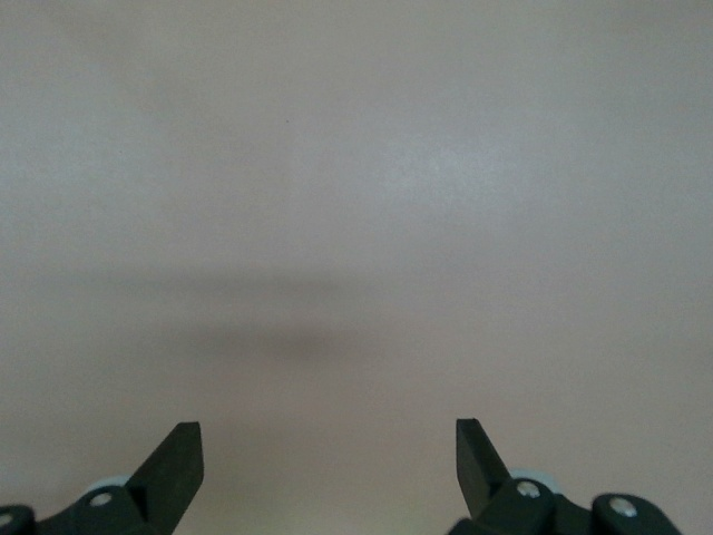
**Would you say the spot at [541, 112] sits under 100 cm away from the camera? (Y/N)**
Y

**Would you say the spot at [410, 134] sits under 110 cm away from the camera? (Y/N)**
Y

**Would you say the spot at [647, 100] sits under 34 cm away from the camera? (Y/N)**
N

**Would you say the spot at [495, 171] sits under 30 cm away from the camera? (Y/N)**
N

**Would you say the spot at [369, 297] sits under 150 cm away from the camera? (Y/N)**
Y

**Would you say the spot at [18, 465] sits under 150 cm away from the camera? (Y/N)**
Y

